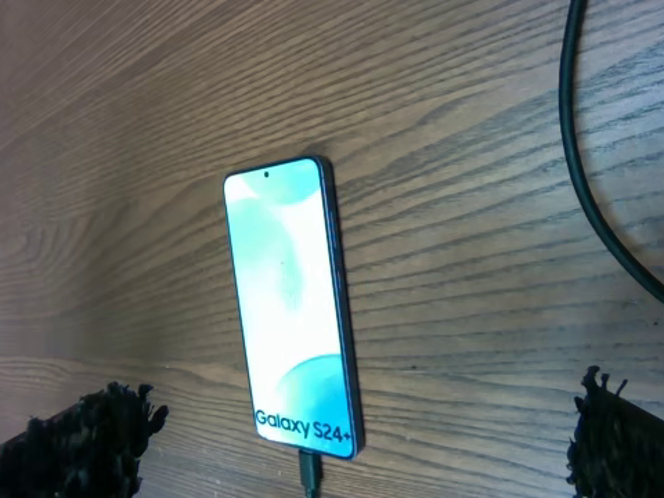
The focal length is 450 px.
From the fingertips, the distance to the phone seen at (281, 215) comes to 158 millimetres.
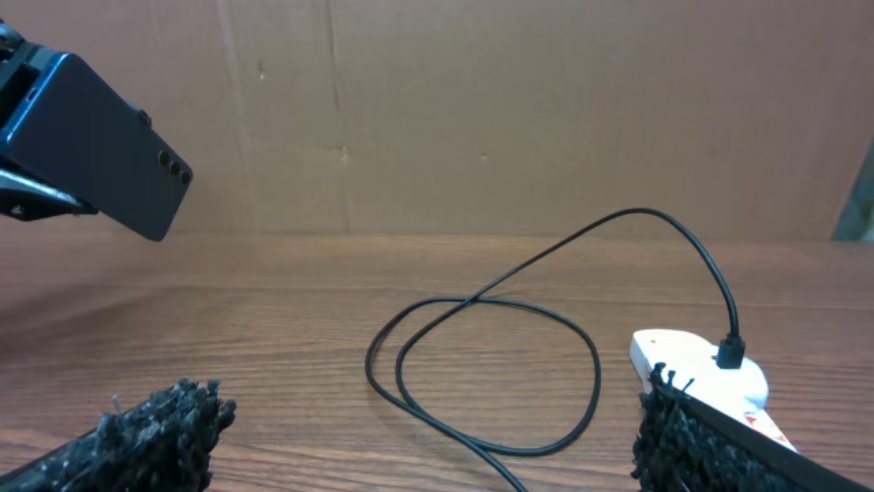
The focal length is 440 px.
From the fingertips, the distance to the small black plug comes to 275 millimetres.
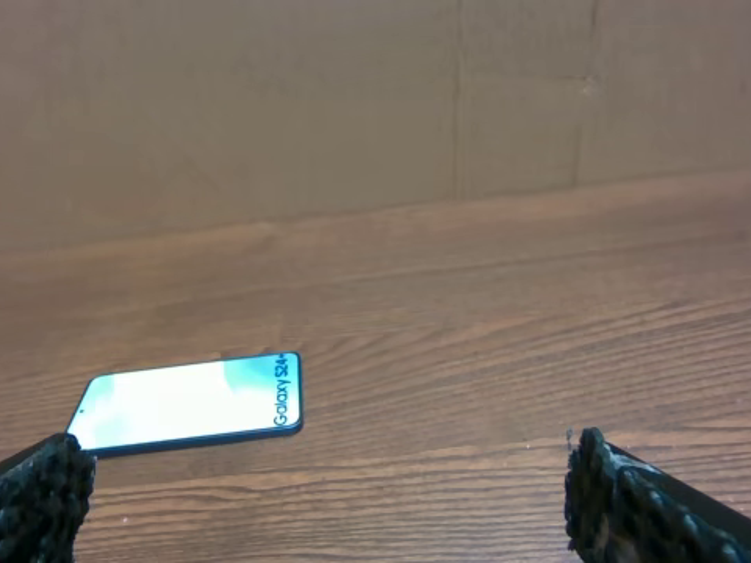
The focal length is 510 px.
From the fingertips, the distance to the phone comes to 264 millimetres.
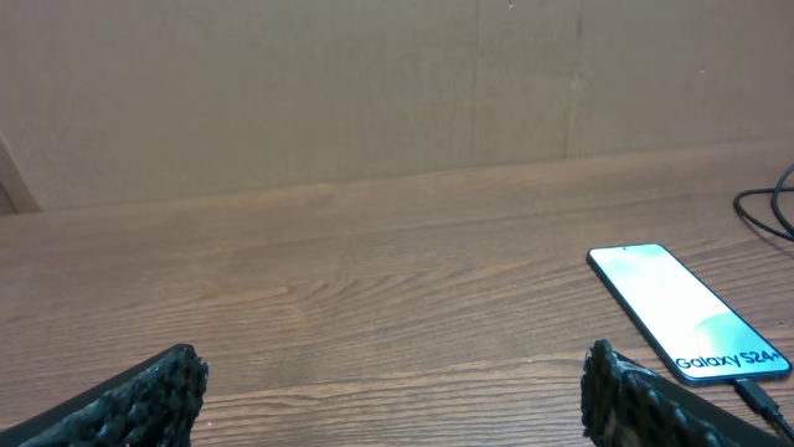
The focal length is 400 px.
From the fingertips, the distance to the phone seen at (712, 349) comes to 302 millimetres.
